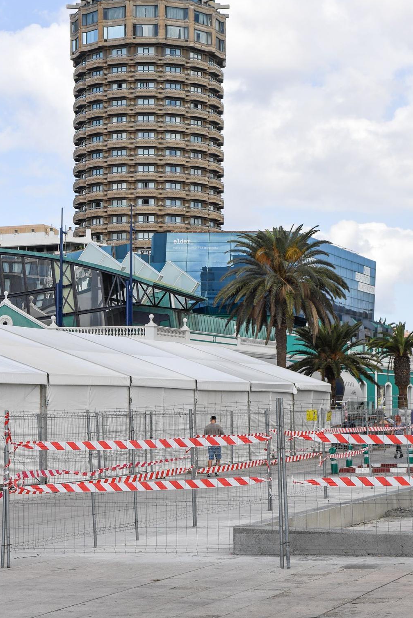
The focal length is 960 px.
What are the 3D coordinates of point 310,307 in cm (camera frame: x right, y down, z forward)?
(482, -7, 4461)

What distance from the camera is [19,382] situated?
75.1ft

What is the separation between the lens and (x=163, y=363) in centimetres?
3175

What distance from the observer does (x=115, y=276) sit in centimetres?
6604

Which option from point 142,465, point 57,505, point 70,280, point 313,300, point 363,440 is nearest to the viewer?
point 363,440

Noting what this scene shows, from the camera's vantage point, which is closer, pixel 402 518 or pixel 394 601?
pixel 394 601

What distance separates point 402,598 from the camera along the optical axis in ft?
28.7

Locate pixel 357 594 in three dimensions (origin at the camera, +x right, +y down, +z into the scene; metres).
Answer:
(1.43, 2.70, 9.04)

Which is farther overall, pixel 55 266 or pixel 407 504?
pixel 55 266

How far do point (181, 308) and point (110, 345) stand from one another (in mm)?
38082

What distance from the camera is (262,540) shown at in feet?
38.8

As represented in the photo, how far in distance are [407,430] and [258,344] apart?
3199 cm

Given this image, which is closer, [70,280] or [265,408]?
[265,408]

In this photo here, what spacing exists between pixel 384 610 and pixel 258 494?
36.5ft

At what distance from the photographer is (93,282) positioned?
66.5 meters

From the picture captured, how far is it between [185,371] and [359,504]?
16.1 metres

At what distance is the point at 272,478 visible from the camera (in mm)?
20820

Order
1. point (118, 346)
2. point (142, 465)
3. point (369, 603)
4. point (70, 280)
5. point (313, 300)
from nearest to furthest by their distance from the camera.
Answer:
point (369, 603) < point (142, 465) < point (118, 346) < point (313, 300) < point (70, 280)

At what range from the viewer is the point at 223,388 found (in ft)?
104

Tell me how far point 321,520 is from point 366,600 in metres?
4.82

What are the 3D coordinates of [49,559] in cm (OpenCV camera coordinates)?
(-197, 314, 1204)

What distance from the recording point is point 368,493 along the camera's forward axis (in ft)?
58.2

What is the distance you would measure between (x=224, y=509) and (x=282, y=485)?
5.66 metres
